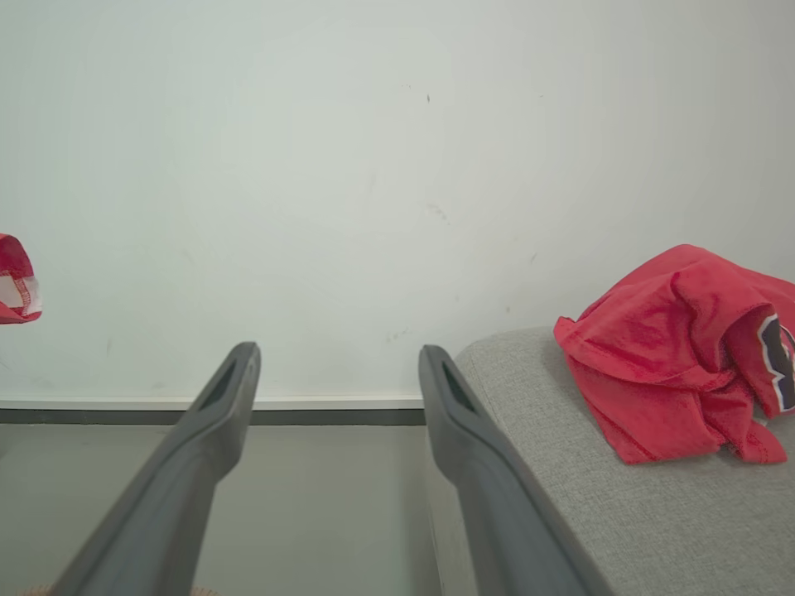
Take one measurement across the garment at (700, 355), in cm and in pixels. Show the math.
Physical span ≈ 17.4 cm
Endpoints: (648, 261), (760, 462)
Apparent span = √((760 - 648)² + (462 - 261)²) = 230 px
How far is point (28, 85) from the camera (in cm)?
58.7
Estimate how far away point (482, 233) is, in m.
0.646
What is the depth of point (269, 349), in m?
0.766
